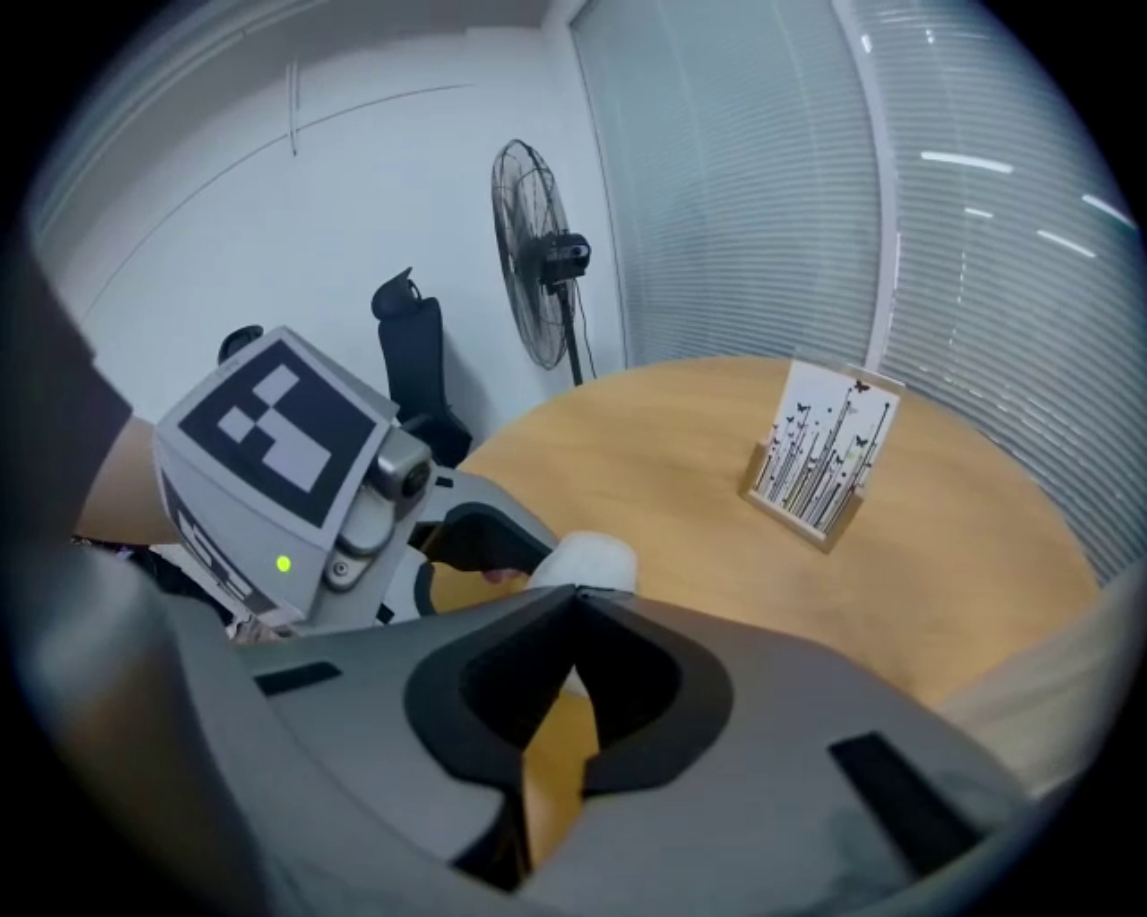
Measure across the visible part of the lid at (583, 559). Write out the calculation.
Physical span: about 5.1 cm
Edge pixels: (545, 557), (636, 564)
Apparent span = sqrt((636 - 545)^2 + (564 - 557)^2) = 91 px
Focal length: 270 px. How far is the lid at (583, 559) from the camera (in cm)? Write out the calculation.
Distance = focal length * physical span / apparent span = 270 * 5.1 / 91 = 15.1 cm
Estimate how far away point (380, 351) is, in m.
1.156
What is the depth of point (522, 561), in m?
0.169
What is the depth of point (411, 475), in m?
0.107
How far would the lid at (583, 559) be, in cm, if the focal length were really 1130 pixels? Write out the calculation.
Distance = focal length * physical span / apparent span = 1130 * 5.1 / 91 = 63.3 cm
